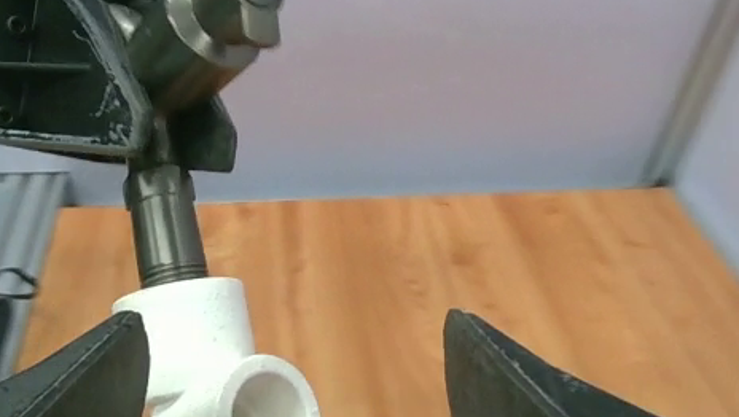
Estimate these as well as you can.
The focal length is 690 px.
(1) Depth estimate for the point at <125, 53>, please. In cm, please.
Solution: 18.8
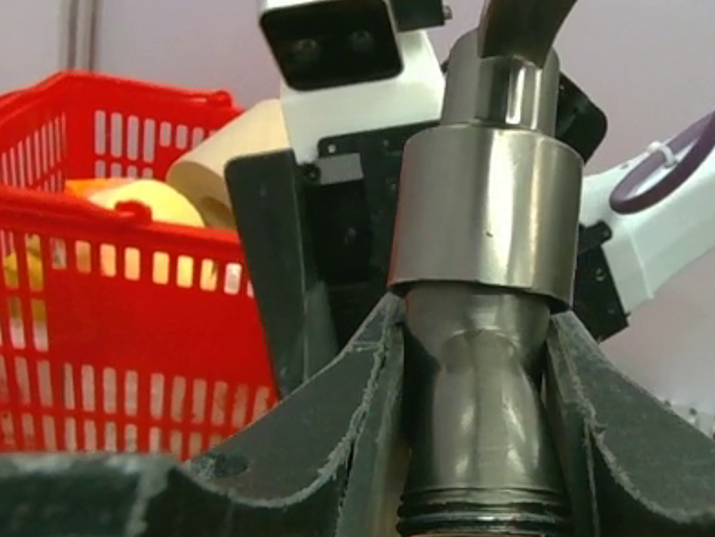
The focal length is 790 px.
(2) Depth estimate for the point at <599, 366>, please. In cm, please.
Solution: 10.5
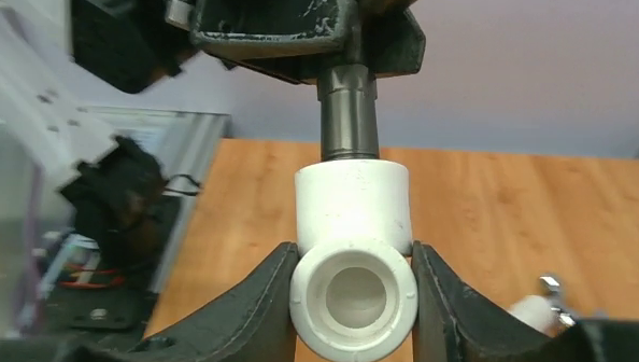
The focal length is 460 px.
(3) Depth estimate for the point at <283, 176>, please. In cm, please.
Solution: 67.0
